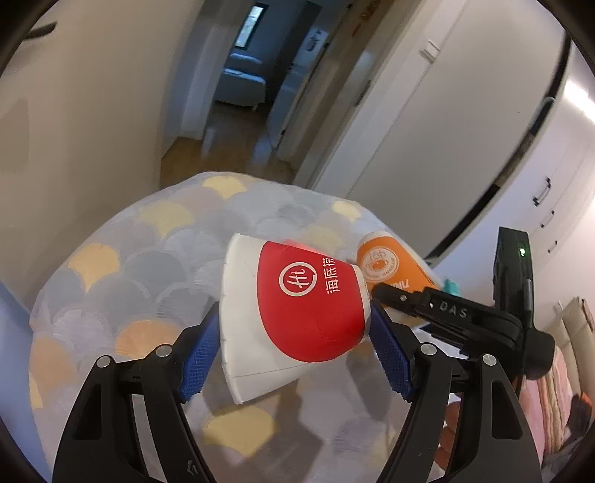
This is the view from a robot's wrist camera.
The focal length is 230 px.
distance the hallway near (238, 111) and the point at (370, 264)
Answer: About 134.3 in.
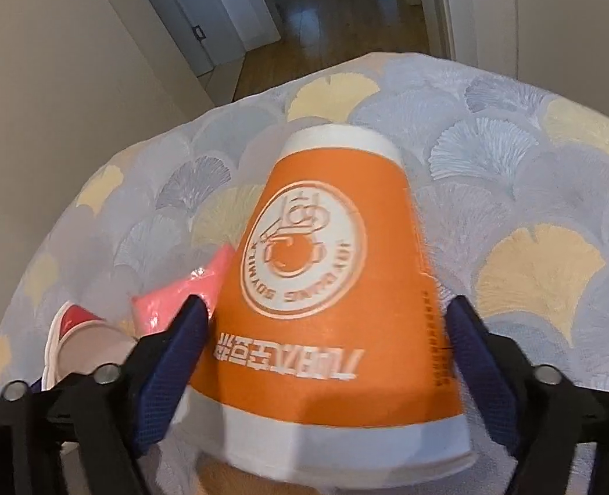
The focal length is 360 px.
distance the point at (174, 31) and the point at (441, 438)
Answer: About 91.4 in.
